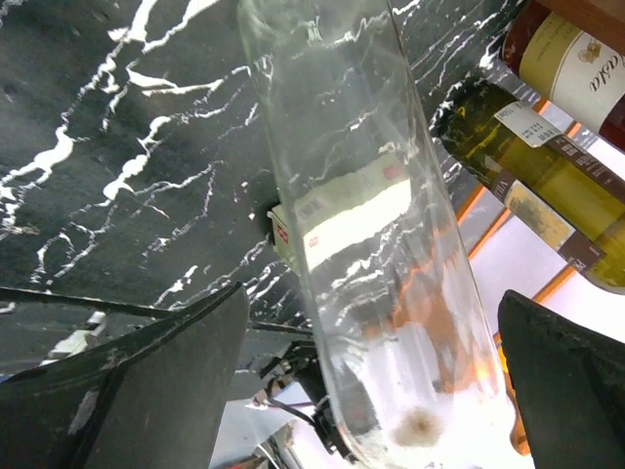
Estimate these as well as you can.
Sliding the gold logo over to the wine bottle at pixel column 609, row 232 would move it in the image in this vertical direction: down.
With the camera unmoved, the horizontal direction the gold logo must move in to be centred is left.
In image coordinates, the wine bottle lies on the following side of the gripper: right.
